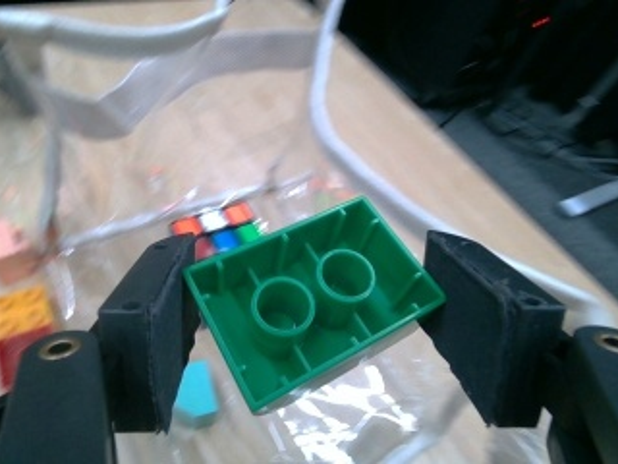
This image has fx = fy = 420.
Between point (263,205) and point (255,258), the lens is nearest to point (255,258).
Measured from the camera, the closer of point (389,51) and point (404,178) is point (404,178).
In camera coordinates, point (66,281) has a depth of 28.6 centimeters.
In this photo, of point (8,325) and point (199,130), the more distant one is point (199,130).
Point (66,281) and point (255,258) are 26.2 centimeters apart.
